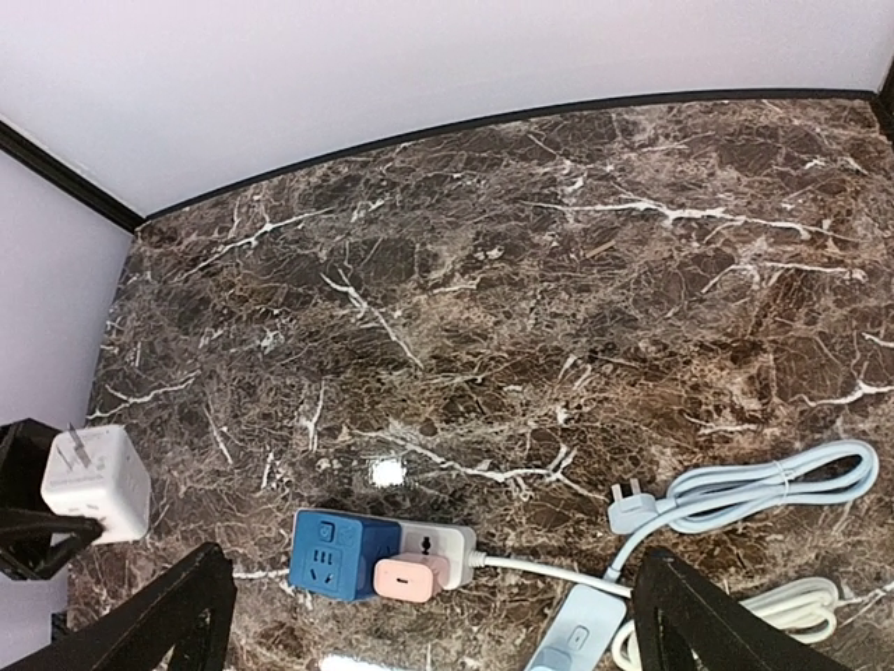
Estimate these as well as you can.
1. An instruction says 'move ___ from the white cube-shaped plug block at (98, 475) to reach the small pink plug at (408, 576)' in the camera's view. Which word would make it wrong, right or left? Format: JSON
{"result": "left"}
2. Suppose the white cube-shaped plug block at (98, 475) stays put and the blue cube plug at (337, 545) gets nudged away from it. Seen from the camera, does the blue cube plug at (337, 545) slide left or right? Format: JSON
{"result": "right"}
